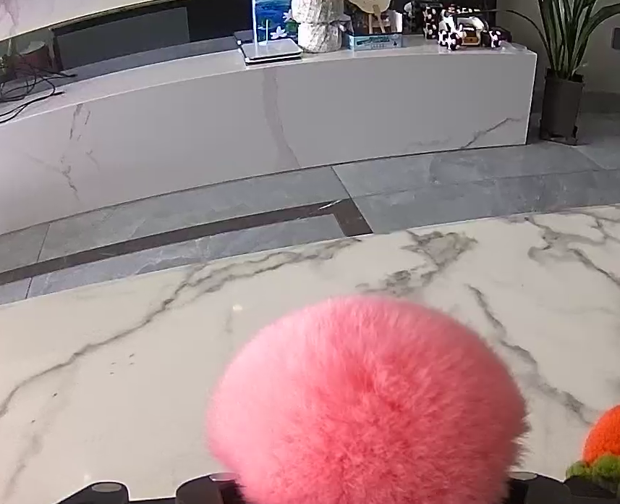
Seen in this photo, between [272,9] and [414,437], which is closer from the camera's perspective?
[414,437]

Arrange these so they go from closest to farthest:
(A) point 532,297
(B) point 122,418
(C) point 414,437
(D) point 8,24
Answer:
(C) point 414,437 < (B) point 122,418 < (A) point 532,297 < (D) point 8,24

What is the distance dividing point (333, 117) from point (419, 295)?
1106 millimetres

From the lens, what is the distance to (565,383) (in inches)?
11.28

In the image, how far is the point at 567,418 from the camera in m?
0.26

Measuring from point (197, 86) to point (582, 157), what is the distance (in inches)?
44.67

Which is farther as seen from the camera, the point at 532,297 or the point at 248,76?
the point at 248,76

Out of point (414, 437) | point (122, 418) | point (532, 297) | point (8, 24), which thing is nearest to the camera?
point (414, 437)

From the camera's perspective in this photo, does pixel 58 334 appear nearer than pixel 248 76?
Yes

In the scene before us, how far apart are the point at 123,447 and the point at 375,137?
1286 millimetres

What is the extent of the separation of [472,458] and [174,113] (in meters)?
1.32

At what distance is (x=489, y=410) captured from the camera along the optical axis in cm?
9.5

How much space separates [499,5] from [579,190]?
694mm

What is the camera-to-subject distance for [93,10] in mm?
1324

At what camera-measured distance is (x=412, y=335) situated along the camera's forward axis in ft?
0.34

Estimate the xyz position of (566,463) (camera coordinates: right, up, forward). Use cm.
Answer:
(13.2, -10.8, 24.1)

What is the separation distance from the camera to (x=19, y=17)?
1268 mm

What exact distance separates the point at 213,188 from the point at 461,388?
1361 mm

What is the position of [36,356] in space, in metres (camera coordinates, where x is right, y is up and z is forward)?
(-0.193, -0.066, 0.339)

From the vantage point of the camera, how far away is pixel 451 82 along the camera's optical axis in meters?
1.41

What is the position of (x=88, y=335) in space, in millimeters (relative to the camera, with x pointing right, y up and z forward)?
(-156, -54, 353)

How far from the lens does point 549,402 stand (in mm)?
276

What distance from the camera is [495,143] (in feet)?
5.05
